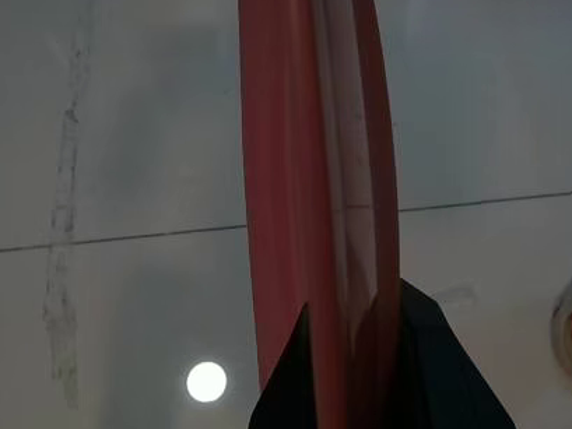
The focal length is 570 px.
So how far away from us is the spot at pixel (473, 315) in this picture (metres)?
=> 0.729 metres
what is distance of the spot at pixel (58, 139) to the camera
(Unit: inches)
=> 35.3 inches
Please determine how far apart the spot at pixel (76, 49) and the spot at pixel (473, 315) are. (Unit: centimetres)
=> 75.4 centimetres
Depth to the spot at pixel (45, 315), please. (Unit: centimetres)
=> 77.4 centimetres
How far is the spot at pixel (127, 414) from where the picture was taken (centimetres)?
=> 70.7 centimetres
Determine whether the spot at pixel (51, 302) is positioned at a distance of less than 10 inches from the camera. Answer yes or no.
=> No
